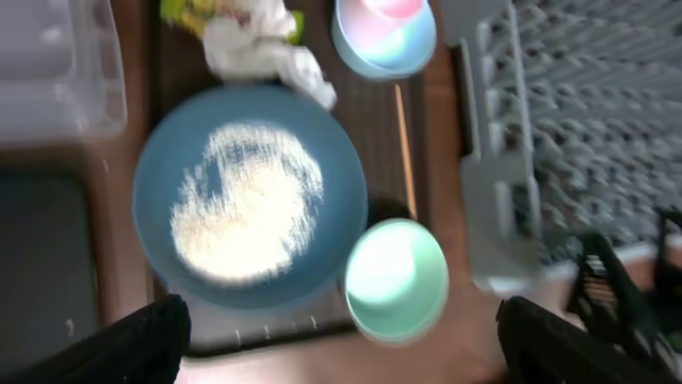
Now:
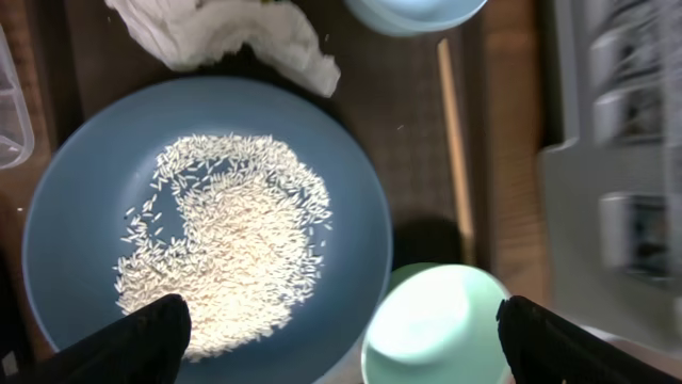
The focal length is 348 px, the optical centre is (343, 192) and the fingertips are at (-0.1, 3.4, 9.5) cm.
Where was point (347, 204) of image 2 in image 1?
[336, 182]
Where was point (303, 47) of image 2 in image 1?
[313, 76]
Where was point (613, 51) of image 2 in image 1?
[498, 100]
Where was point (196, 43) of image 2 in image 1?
[248, 67]
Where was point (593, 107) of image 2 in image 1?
[487, 127]
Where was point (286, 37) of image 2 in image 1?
[303, 70]
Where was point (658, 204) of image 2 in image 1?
[524, 187]
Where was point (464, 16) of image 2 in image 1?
[414, 68]
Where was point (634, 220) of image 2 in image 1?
[513, 198]
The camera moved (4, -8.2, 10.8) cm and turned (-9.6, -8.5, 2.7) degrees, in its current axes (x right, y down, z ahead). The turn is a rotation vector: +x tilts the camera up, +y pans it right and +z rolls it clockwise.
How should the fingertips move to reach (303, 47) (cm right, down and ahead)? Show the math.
Same point in image 1: (313, 76)
Lens distortion: small
With the camera's turn undone = (313, 76) rotated by (9.6, 8.5, -2.7) degrees = (357, 8)
Shift in x = 357 - 303 = 54 px
Pixels from centre = 357 - 343 = 14 px
Depth = (focal length * move right - pixels from centre * move ahead) / shift = (348 * 4 - 14 * 10.8) / 54 = (1392 - 151.2) / 54 = 1240.8 / 54 = 23.0 cm
Right of the camera = (x - centre x) * depth / focal length = (303 - 343) * 23.0 / 348 = -2.6 cm
Down from the camera = (y - centre y) * depth / focal length = (47 - 192) * 23.0 / 348 = -9.6 cm
From the fingertips = (right, down, depth) - fingertips = (-2.6, -9.6, 23.0) - (-0.1, 3.4, 9.5) = (-2.5, -13.0, 13.5) cm
Between the fingers? no
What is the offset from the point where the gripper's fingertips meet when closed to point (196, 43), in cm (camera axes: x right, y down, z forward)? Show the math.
Same point in image 1: (248, 67)
Lens distortion: small
With the camera's turn undone = (248, 67) rotated by (9.6, 8.5, -2.7) degrees = (289, 5)
Shift in x = 289 - 196 = 93 px
Pixels from centre = 289 - 343 = -54 px
Depth = (focal length * move right - pixels from centre * move ahead) / shift = (348 * 4 - (-54) * 10.8) / 93 = (1392 - (-583.2)) / 93 = 1975.2 / 93 = 21.2 cm
Right of the camera ≈ -9.1 cm
Down from the camera ≈ -9.2 cm
From the fingertips = (right, down, depth) - fingertips = (-9.1, -9.2, 21.2) - (-0.1, 3.4, 9.5) = (-9.0, -12.6, 11.7) cm
Between the fingers? no
